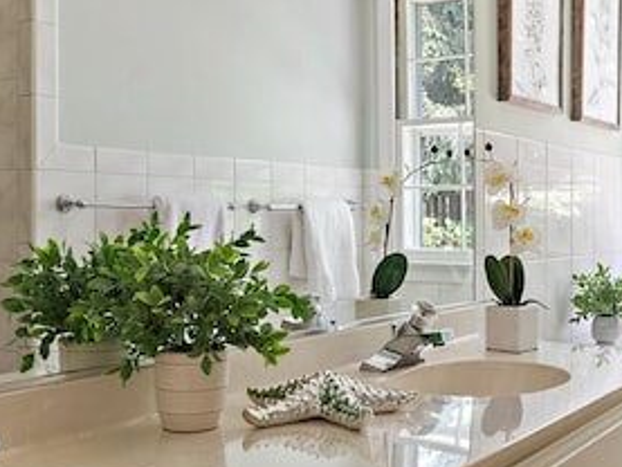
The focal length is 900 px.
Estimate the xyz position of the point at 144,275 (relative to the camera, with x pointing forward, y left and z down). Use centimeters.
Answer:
(128, 23, 6)

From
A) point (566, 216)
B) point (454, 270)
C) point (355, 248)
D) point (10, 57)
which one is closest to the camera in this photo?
point (10, 57)

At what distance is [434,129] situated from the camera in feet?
7.12

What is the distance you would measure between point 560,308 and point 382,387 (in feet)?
4.62

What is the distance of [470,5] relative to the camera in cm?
230

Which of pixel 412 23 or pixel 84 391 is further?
pixel 412 23

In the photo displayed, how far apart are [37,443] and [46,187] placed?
1.13 feet

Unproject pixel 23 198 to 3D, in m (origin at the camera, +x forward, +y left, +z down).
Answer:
(1.26, 0.39, -0.05)

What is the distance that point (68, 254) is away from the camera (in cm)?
131

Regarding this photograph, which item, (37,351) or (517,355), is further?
(517,355)

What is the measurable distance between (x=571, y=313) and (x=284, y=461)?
76.3 inches

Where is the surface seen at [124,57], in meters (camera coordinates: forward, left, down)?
(1.40, 0.28, -0.27)

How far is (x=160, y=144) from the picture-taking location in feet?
4.75

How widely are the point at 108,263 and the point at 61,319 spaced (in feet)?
0.32

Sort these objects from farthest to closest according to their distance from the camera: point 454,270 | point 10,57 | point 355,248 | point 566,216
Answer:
point 566,216, point 454,270, point 355,248, point 10,57

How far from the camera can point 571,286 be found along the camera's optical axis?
2868mm

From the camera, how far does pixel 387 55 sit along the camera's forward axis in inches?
80.8

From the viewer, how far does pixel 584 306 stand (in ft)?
9.19

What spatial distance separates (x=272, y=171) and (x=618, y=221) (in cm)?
198

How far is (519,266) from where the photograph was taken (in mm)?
2158

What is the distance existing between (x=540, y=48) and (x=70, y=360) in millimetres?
1804

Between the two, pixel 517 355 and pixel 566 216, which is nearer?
pixel 517 355

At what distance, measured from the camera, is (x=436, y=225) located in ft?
7.24
